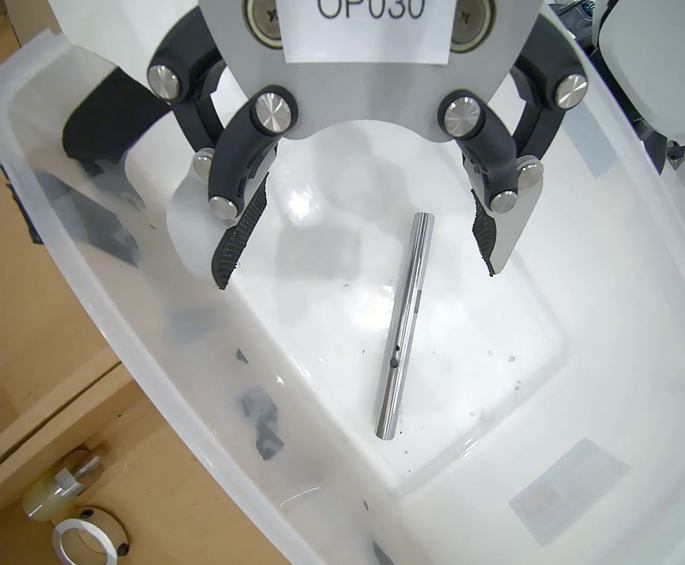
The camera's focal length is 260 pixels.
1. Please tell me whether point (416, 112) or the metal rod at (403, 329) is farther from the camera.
the metal rod at (403, 329)
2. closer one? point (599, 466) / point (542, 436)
point (599, 466)
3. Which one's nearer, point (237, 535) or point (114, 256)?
point (114, 256)
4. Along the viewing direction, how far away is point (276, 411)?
12.7 centimetres
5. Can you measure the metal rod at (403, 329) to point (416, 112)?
14.2 centimetres
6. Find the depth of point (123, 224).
10.6 centimetres
